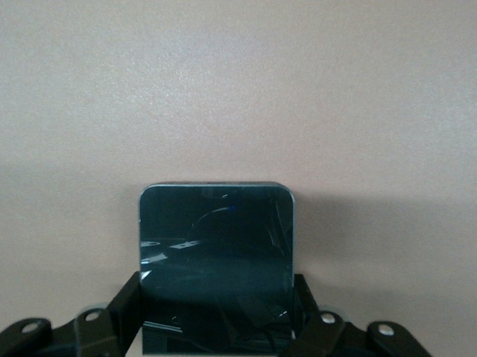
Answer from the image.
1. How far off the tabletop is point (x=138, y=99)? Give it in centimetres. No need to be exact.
About 0 cm
